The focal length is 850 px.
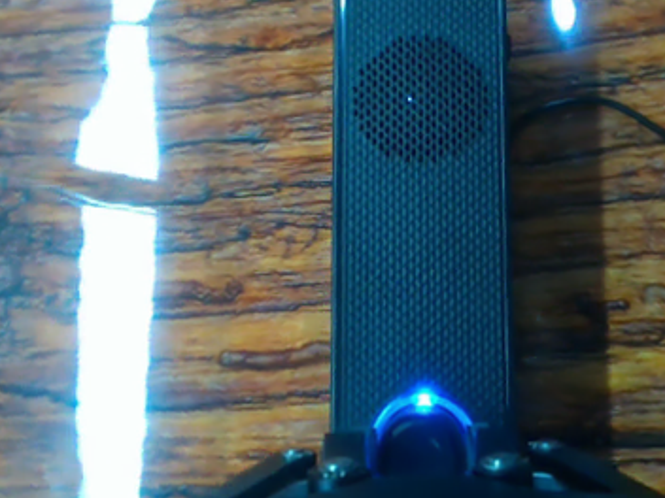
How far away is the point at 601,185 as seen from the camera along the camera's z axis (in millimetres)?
318

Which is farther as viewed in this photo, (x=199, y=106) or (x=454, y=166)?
(x=199, y=106)

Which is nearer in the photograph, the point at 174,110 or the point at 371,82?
the point at 371,82

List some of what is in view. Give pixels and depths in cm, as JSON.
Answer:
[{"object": "speaker", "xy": [420, 199], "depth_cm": 27.2}, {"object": "knob", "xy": [420, 434], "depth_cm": 24.7}]

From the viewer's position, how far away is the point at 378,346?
272 millimetres

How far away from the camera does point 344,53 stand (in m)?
0.283

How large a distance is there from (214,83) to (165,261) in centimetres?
7.5

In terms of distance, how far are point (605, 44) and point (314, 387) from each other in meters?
0.176

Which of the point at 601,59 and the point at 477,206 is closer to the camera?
the point at 477,206

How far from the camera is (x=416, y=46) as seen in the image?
0.911 feet

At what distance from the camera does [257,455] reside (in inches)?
13.41

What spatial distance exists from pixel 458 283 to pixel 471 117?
0.179 ft

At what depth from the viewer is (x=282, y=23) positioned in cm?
35.3

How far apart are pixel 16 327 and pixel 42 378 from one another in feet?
0.078

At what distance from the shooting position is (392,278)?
27.3 cm

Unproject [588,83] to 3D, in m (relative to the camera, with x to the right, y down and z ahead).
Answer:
(0.100, -0.065, 0.323)

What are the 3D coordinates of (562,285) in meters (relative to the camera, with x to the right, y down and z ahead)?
(0.087, 0.014, 0.319)

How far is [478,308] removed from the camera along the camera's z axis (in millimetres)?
266
